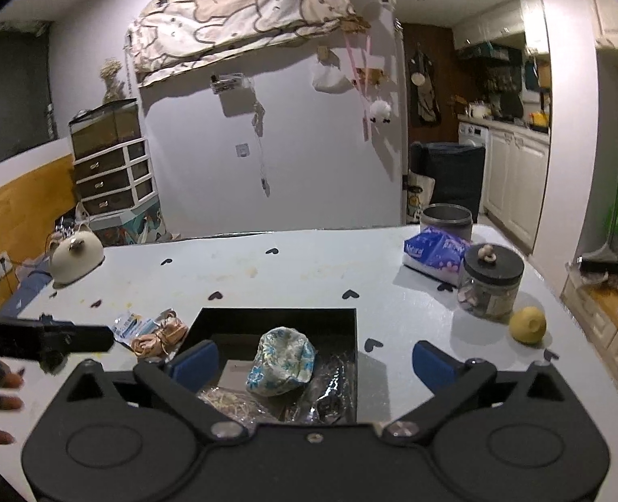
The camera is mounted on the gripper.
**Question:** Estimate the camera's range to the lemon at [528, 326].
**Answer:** Roughly 31.3 cm

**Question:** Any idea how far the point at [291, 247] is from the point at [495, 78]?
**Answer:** Roughly 322.9 cm

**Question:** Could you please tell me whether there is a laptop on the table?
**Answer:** No, there is no laptop on the table.

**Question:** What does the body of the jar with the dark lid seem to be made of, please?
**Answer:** It seems to be made of clear glass or plastic.

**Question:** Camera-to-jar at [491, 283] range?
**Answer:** Roughly 35.6 cm

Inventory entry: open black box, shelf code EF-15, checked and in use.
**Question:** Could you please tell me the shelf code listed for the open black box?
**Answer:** The shelf code listed for the open black box is EF-15.

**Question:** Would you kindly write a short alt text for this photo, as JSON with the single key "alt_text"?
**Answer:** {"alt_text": "A gripper's view of a white table with dark heart shapes, holding an open black box of small items, with a kitchen area behind."}

